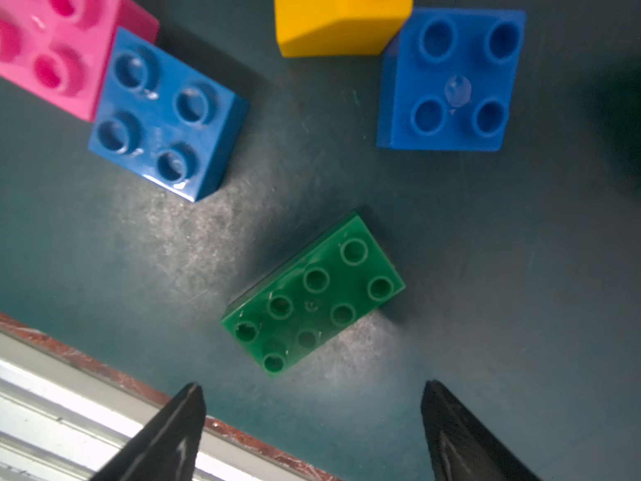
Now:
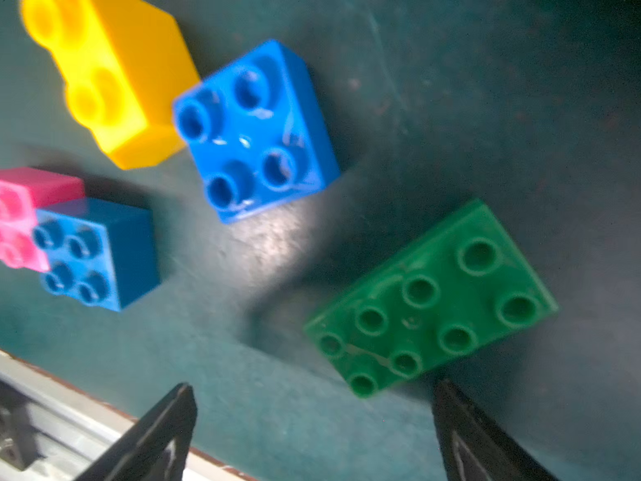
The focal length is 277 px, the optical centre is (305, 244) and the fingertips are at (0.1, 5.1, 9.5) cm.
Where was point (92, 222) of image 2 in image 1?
[216, 82]
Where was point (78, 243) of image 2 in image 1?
[198, 99]
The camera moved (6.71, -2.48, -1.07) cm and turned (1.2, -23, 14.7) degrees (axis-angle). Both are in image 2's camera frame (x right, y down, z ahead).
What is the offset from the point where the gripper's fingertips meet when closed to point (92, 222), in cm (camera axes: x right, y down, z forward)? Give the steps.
Same point in image 1: (216, 82)
Lens distortion: small
Corrected for the turn = (216, 82) rotated by (-1.2, 23, -14.7) degrees = (295, 112)
Shift in x = 295 - 92 = 203 px
Pixels from centre = 295 - 305 = -10 px
Depth = (focal length × move right - pixels from centre × move ahead) / shift = (277 × 6.71 - (-10) × (-1.07)) / 203 = (1858.67 - 10.7) / 203 = 1847.97 / 203 = 9.1 cm
Right of the camera = (x - centre x) × depth / focal length = (92 - 305) × 9.1 / 277 = -7.0 cm
Down from the camera = (y - centre y) × depth / focal length = (222 - 244) × 9.1 / 277 = -0.7 cm
Offset = (right, down, depth) - fingertips = (-7.0, -0.7, 9.1) - (0.1, 5.1, 9.5) = (-7.1, -5.8, -0.4) cm
Would the fingertips close on that exact spot? no
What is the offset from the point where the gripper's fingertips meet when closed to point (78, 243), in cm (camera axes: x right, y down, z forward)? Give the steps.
Same point in image 1: (198, 99)
Lens distortion: small
Corrected for the turn = (198, 99) rotated by (-1.2, 23, -14.7) degrees = (285, 134)
Shift in x = 285 - 78 = 207 px
Pixels from centre = 285 - 305 = -20 px
Depth = (focal length × move right - pixels from centre × move ahead) / shift = (277 × 6.71 - (-20) × (-1.07)) / 207 = (1858.67 - 21.4) / 207 = 1837.27 / 207 = 8.9 cm
Right of the camera = (x - centre x) × depth / focal length = (78 - 305) × 8.9 / 277 = -7.3 cm
Down from the camera = (y - centre y) × depth / focal length = (243 - 244) × 8.9 / 277 = 0.0 cm
Offset = (right, down, depth) - fingertips = (-7.3, 0.0, 8.9) - (0.1, 5.1, 9.5) = (-7.4, -5.1, -0.6) cm
Would the fingertips close on that exact spot? no
